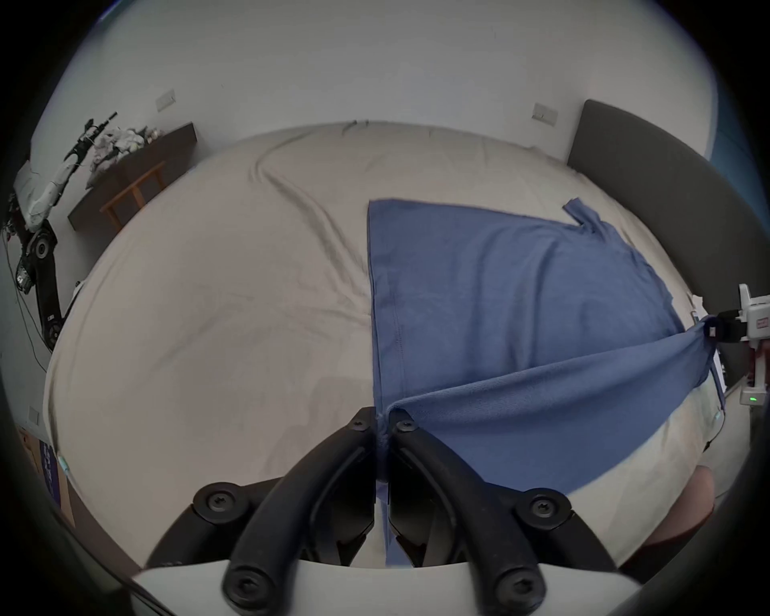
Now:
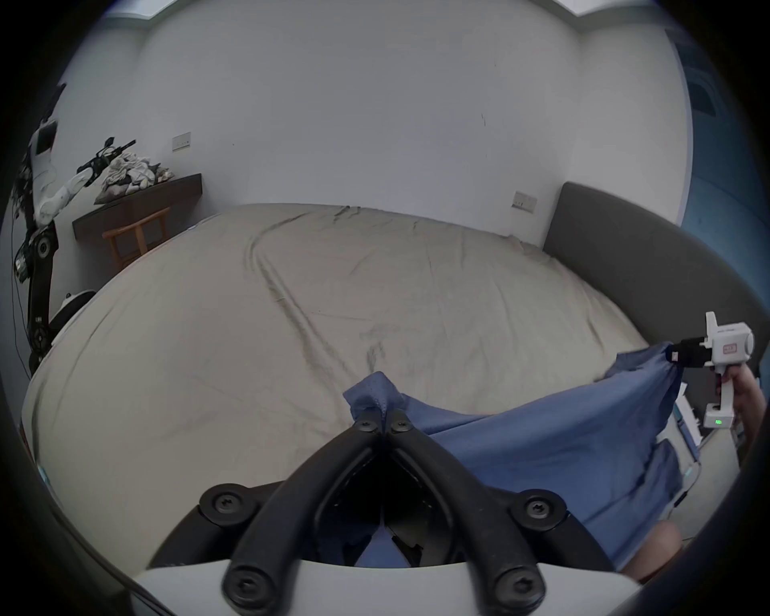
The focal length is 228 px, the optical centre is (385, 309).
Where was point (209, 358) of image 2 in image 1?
[215, 265]
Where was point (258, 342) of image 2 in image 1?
[269, 238]
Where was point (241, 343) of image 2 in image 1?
[250, 243]
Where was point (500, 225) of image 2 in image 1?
[521, 136]
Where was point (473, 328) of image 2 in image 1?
[509, 215]
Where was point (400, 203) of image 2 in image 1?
[411, 114]
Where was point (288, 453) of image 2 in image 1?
[309, 347]
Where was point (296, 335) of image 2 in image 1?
[313, 224]
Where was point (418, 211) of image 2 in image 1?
[431, 121]
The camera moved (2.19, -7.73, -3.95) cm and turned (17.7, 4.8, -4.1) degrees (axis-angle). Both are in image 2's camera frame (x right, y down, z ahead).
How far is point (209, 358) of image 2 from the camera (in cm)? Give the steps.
Match in image 1: (215, 265)
Lens distortion: too large to triangulate
Depth ≈ 28.3 cm
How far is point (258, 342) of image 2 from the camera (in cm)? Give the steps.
Match in image 1: (269, 238)
Lens distortion: too large to triangulate
Depth ≈ 33.2 cm
